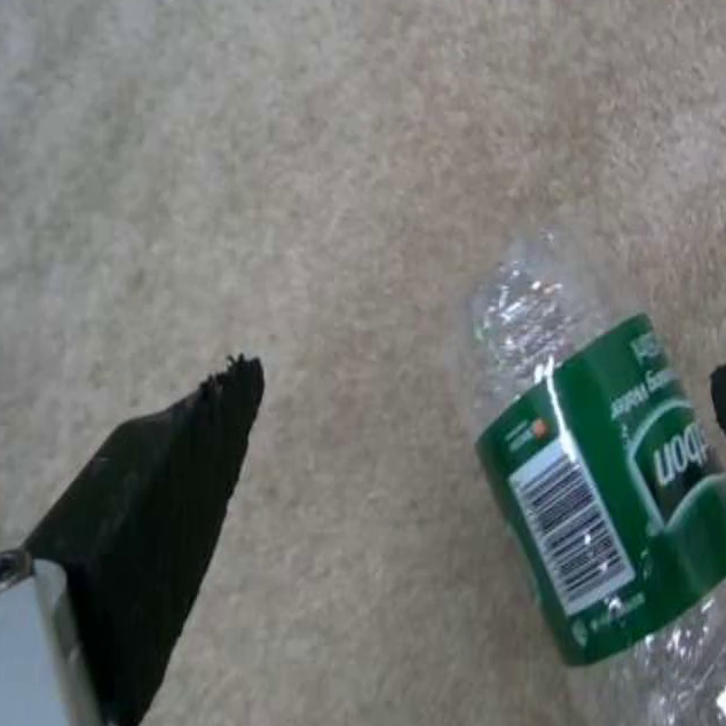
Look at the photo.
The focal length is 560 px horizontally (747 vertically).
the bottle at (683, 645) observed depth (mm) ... 129
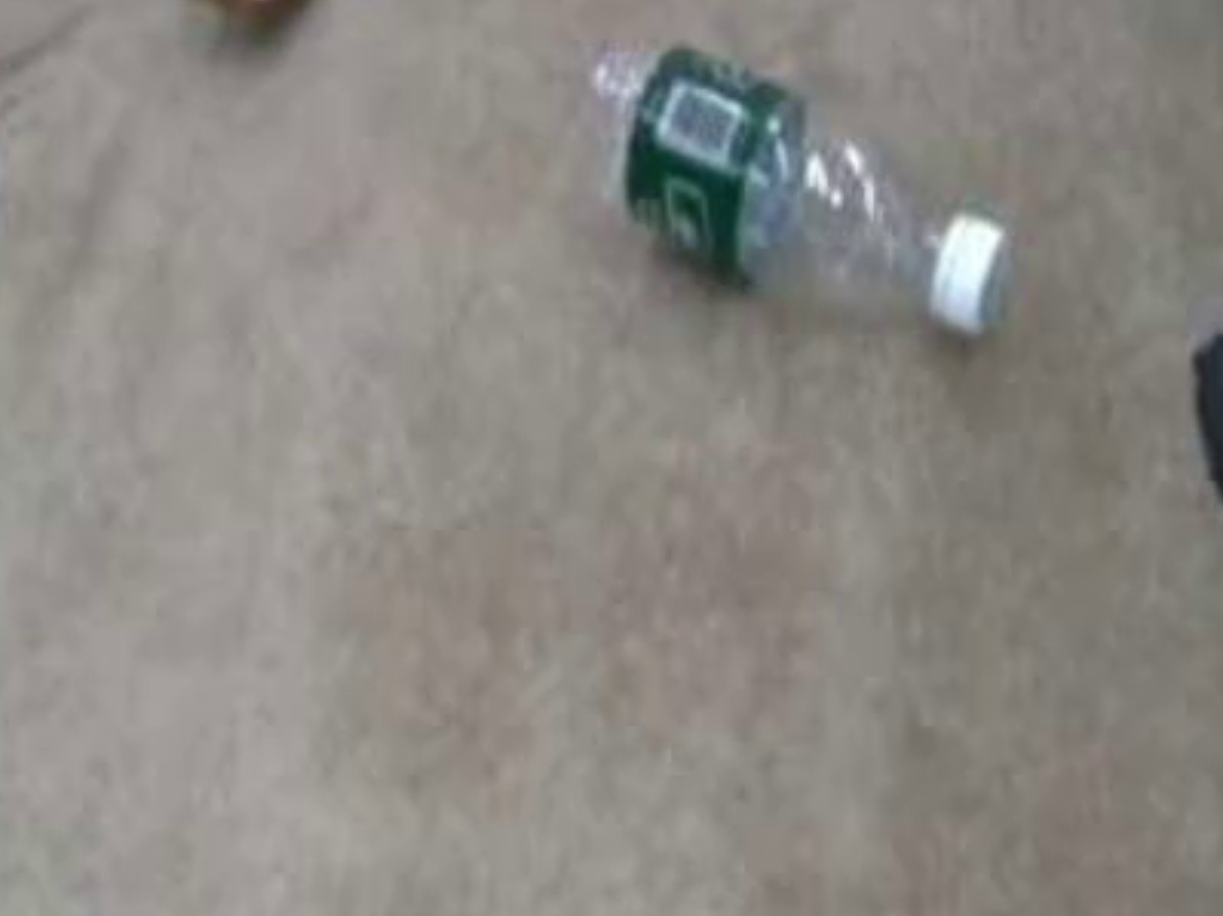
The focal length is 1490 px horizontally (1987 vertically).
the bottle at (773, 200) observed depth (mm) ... 583
